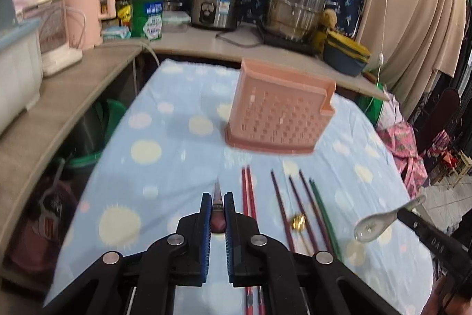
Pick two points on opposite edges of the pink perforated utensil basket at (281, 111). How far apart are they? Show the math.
Actual size ≈ 16.0 cm
Edge pixels: (271, 153), (293, 68)
Size in the image = sqrt((293 - 271)^2 + (153 - 68)^2) = 88 px
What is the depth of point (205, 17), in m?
0.842
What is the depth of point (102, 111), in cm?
67.4
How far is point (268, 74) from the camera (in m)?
0.344
